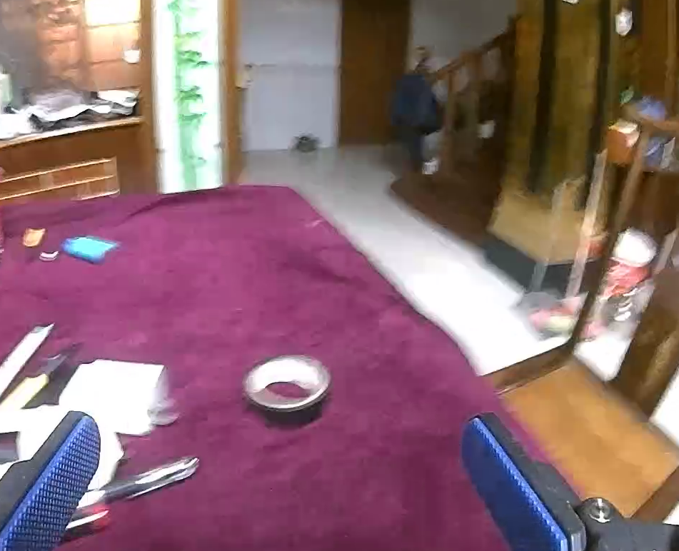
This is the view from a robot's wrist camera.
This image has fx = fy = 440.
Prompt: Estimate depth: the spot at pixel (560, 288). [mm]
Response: I'd estimate 1985 millimeters.

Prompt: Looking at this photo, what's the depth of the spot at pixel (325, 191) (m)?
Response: I'd say 3.378 meters.

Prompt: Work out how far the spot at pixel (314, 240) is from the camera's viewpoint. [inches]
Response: The camera is 22.4 inches from the spot at pixel (314, 240).

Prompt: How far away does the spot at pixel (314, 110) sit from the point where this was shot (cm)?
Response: That's 459.3 centimeters.

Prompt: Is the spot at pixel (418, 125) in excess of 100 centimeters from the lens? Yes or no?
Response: Yes.

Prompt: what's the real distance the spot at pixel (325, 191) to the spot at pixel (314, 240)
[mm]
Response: Close to 2874 millimeters.

